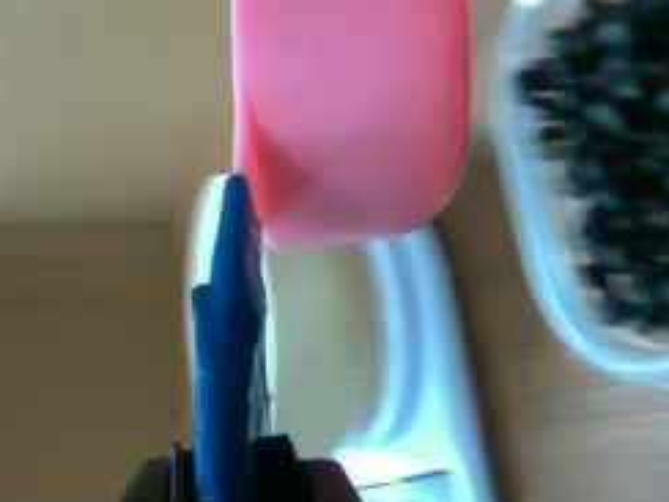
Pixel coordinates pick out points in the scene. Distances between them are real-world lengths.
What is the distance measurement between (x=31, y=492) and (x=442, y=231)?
34.02 inches

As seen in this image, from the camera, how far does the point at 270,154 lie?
0.408 ft

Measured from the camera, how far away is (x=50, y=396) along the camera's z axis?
3.825ft

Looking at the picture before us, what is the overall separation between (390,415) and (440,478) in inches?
1.50

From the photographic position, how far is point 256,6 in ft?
0.40

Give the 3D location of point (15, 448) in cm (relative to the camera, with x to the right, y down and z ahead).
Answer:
(-41.6, 25.5, 114.1)

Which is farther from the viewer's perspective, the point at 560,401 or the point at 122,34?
the point at 122,34

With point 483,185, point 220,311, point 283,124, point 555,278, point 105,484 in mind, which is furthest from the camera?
point 105,484

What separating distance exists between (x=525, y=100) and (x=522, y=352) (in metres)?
0.17

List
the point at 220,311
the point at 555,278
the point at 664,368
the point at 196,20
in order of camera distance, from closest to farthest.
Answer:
the point at 220,311, the point at 664,368, the point at 555,278, the point at 196,20

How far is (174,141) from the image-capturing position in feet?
3.32

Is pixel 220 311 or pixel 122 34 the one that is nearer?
pixel 220 311

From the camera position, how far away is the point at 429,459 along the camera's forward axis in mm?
444

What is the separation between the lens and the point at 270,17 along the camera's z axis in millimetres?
122

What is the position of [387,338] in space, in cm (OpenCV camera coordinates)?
(2.5, 4.2, 44.0)

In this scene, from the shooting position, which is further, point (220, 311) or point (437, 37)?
point (437, 37)

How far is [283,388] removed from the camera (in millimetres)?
409

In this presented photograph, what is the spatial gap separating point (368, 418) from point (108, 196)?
785 mm

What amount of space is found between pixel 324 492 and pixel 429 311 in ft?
1.17

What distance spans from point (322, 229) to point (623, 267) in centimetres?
12.8

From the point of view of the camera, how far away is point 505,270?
1.350 feet

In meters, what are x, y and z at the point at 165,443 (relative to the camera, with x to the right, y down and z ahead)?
(-0.226, 0.253, 1.189)

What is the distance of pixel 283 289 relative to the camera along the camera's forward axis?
0.41 m
